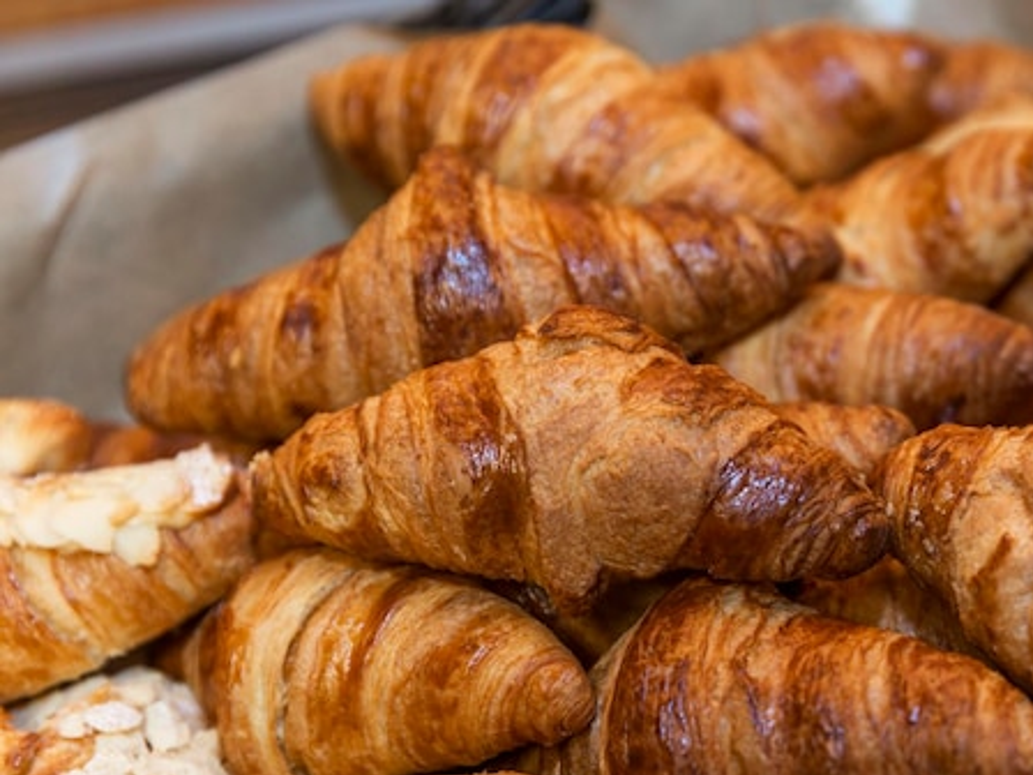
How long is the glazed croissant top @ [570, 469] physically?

126 mm

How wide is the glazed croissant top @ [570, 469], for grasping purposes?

61 mm

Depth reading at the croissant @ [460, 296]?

519 mm

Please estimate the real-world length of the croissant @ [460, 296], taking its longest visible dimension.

160 mm

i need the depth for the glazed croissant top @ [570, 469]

475 mm

